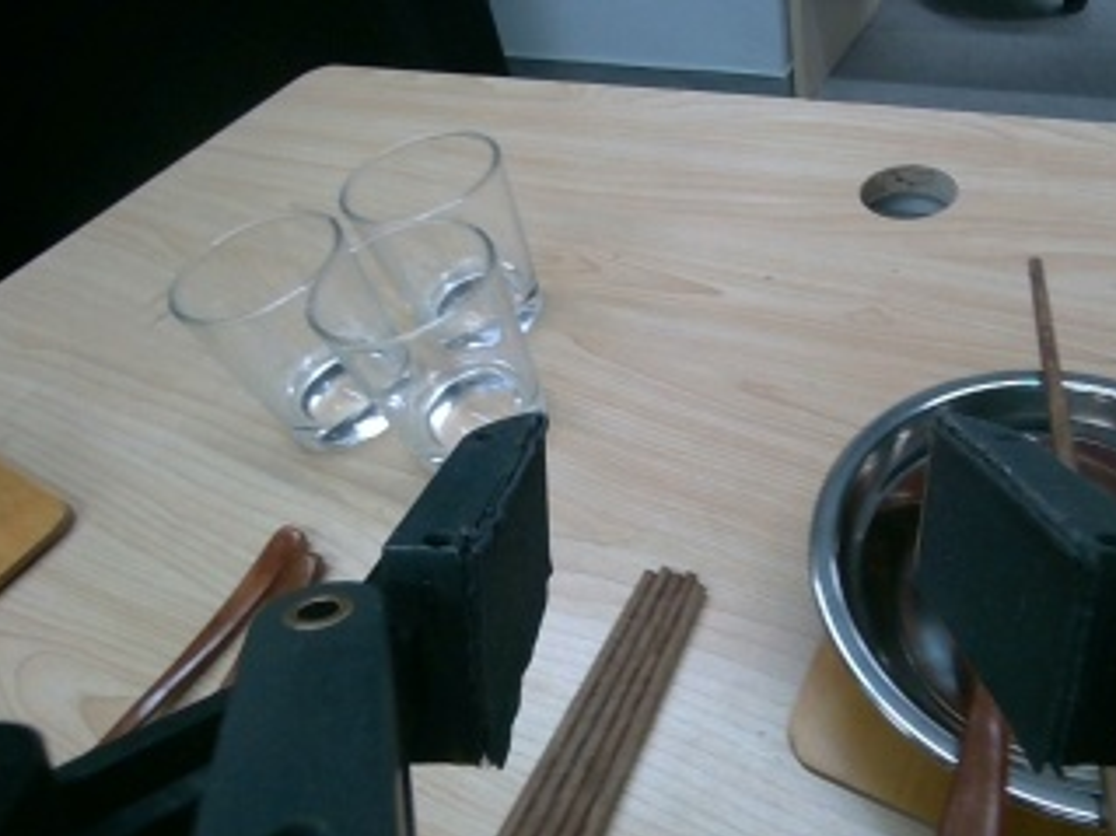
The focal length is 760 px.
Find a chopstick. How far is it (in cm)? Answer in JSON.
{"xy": [582, 774], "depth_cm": 23.3}
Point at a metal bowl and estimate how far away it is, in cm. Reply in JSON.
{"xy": [904, 694], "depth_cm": 19.1}
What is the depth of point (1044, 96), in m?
1.472
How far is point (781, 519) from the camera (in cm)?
28.5
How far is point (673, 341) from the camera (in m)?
0.359
